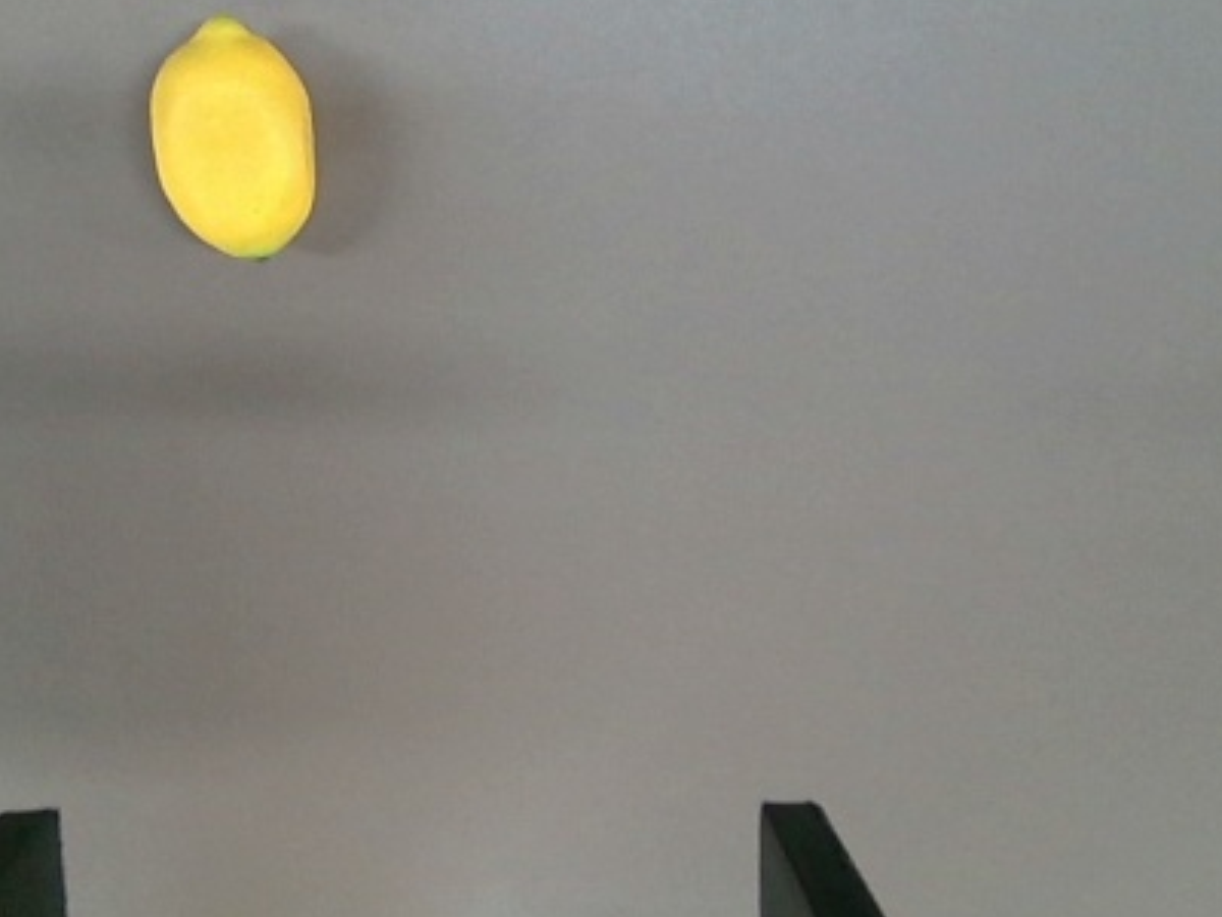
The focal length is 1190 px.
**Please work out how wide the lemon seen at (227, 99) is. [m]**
0.058 metres.

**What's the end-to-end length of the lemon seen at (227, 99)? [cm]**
8.7 centimetres.

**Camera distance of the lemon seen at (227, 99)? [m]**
0.428 metres.

